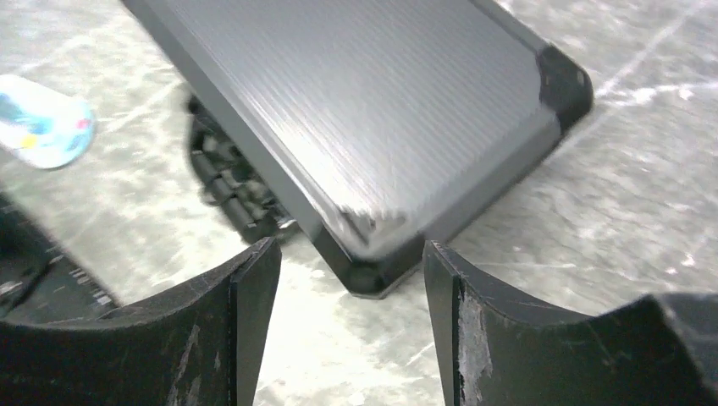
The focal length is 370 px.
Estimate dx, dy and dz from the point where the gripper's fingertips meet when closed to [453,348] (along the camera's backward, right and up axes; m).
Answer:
(0.049, 0.030, -0.022)

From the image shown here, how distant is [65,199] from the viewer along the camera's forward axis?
379 millimetres

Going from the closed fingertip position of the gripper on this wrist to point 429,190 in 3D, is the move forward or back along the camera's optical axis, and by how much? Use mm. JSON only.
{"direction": "forward", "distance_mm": 80}

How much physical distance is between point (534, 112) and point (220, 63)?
0.722ft

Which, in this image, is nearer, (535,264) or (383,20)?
(383,20)

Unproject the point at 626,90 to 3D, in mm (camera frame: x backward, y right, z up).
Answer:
(-327, 234, 100)

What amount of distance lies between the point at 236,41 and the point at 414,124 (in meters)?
0.147

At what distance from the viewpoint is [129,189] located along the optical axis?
0.371 metres

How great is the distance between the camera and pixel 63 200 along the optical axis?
37.9 cm

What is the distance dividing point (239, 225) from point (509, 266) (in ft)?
0.768

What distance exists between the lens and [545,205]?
0.313m

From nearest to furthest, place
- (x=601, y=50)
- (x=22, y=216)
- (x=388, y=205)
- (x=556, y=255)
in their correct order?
(x=388, y=205)
(x=556, y=255)
(x=601, y=50)
(x=22, y=216)

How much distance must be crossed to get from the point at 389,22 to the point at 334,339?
9.98 inches

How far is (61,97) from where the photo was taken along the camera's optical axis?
40.7 centimetres

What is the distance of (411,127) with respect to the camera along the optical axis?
241mm

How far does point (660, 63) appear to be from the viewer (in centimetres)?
32.9

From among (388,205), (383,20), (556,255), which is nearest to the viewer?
(388,205)

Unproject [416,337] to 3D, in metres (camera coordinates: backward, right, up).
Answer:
(-0.302, 0.041, -0.113)

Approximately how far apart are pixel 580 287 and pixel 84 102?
0.530 metres

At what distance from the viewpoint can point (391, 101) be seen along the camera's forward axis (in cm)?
24.6

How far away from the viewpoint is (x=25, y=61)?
0.430 meters

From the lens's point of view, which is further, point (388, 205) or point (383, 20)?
point (383, 20)

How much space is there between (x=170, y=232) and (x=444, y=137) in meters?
0.276

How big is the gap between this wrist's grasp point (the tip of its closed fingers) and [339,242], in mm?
78

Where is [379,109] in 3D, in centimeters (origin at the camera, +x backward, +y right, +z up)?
(-24.6, 0.9, 6.1)

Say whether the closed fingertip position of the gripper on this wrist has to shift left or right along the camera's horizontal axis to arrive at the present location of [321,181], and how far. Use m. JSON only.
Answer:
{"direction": "left", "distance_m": 0.023}

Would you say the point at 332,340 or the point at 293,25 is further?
the point at 332,340
